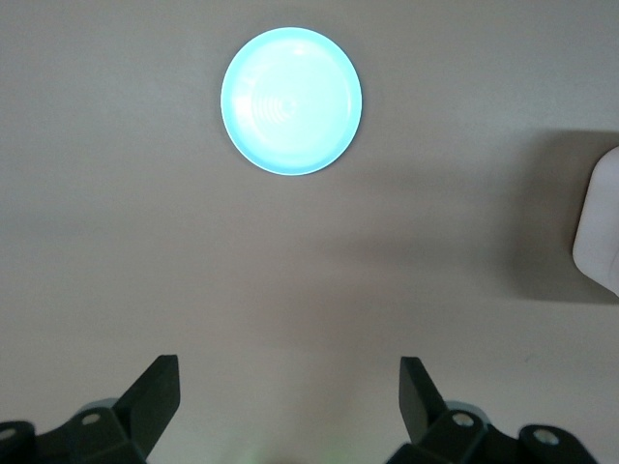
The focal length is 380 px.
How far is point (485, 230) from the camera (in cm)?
55.2
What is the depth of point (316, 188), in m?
0.537
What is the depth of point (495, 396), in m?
0.629
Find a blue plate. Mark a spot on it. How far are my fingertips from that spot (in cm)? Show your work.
Where the fingertips would meet: pixel (289, 377), depth: about 16.4 cm
Blue plate: pixel (291, 89), depth: about 49.6 cm
Ahead = object depth - fingertip depth = 49.6 - 16.4 = 33.2 cm
Right of the fingertips: about -1.7 cm
Down from the fingertips: about -25.7 cm
Total distance = sqrt(ahead^2 + right^2 + down^2) = sqrt(33.2^2 + (-1.7)^2 + (-25.7)^2) = 42.0 cm
